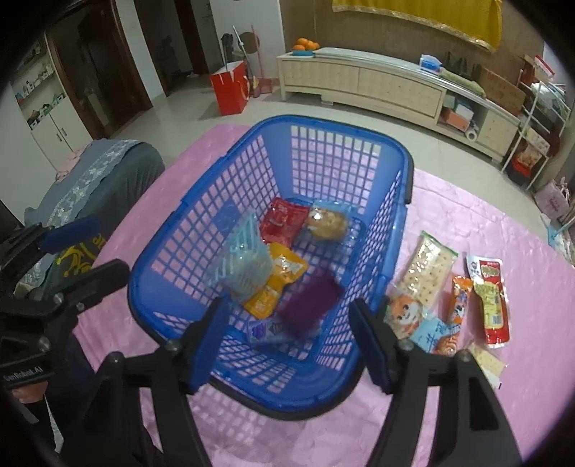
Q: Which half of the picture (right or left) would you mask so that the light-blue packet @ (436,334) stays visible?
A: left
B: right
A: A: left
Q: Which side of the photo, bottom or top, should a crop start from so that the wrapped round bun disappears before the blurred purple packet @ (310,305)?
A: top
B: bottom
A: A: top
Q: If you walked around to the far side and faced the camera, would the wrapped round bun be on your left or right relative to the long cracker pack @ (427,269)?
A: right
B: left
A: A: right
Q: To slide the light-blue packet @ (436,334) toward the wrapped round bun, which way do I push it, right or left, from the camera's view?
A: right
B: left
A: B: left
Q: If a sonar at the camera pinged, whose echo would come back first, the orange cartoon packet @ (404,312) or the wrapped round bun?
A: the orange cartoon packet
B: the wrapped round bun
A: A: the orange cartoon packet
